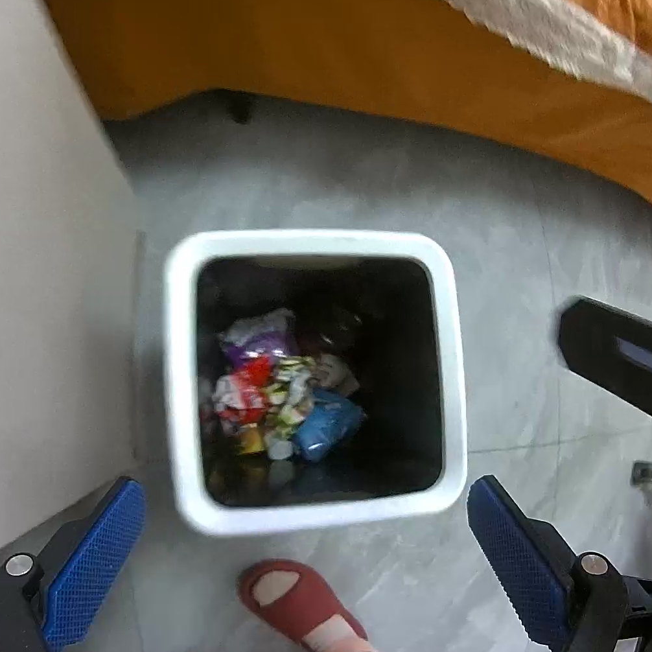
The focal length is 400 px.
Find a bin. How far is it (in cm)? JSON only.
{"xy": [404, 465], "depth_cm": 35.2}
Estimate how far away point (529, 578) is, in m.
0.073
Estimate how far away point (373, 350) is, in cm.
45.3
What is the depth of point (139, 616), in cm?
51.6
